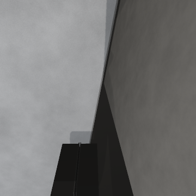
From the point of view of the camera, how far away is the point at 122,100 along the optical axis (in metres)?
0.67

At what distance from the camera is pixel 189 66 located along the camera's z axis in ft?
0.97

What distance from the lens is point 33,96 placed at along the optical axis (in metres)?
0.21

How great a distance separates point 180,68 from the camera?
12.63 inches

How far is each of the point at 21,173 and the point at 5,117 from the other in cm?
10.3

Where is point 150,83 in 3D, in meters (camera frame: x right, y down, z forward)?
(0.132, -0.037, 0.443)

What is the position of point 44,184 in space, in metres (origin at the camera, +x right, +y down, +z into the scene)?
(-0.088, 0.142, 0.284)

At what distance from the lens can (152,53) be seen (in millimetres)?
450

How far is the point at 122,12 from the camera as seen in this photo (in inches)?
34.16

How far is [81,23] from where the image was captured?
181mm

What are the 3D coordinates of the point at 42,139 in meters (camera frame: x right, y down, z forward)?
(-0.078, 0.058, 0.243)

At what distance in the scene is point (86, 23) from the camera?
18.2 centimetres

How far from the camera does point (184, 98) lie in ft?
0.97
